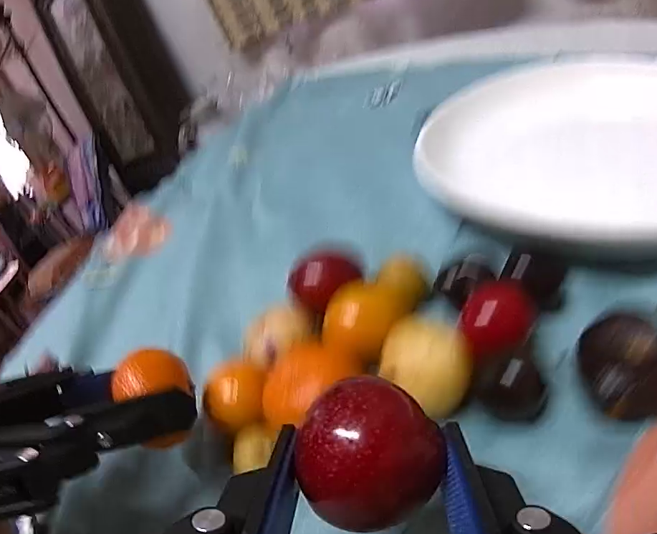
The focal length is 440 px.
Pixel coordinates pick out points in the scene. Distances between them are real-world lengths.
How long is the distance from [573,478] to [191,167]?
61.3 cm

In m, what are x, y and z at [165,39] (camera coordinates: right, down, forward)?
(-0.673, -0.940, 1.537)

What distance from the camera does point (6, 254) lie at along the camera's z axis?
3.205 meters

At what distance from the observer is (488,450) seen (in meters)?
0.145

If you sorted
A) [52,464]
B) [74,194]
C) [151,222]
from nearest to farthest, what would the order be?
[52,464], [151,222], [74,194]

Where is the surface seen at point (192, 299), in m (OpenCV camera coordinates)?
(-0.104, 0.022, 0.324)

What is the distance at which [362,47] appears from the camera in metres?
1.205

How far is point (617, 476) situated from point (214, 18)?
1.547 m

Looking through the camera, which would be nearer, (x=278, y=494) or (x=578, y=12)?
(x=278, y=494)

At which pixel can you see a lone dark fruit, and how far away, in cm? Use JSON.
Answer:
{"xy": [629, 365], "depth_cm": 12.4}

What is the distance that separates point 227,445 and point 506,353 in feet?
0.468

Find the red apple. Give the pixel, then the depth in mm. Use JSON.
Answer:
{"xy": [370, 454], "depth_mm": 93}

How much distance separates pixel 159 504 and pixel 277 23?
129.9cm

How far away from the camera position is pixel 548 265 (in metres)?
0.179

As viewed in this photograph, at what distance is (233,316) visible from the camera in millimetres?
290

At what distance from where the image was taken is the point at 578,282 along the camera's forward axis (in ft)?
0.610

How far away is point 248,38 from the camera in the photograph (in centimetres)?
129.4

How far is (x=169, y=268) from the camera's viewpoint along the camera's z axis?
39.3 centimetres
